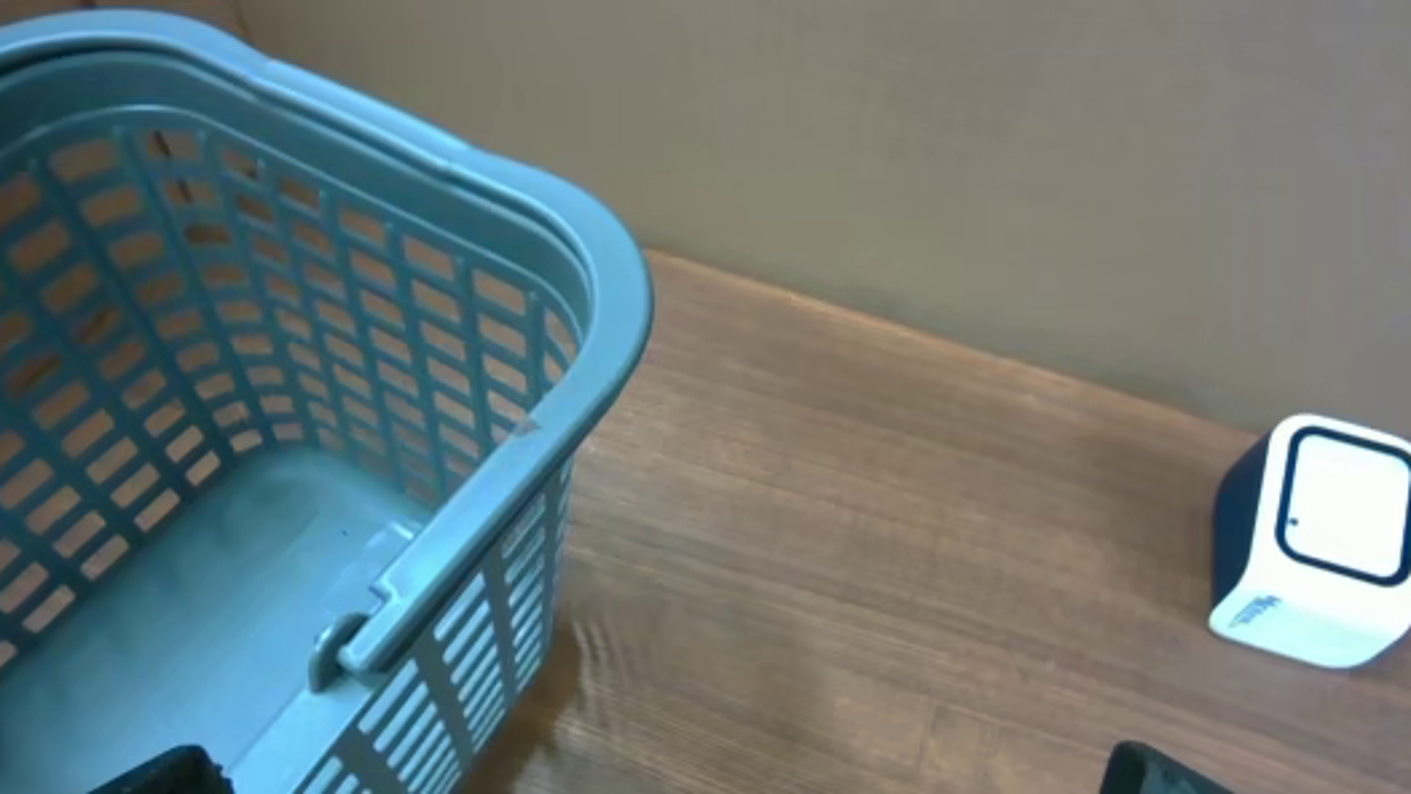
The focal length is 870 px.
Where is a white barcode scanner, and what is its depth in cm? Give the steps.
Position in the image: (1321, 521)
Edges: (1304, 661), (1334, 419)
Size in pixels = √((1334 - 1304)² + (661 - 419)²) = 244 px
True size ≈ 14.3 cm
Distance from the camera = focal length · true size / size in pixels = 870 · 14.3 / 244 = 51.0 cm
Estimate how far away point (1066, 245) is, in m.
0.58
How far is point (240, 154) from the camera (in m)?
0.36
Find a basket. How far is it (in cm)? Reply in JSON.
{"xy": [223, 331], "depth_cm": 45.2}
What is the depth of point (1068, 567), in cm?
55.0
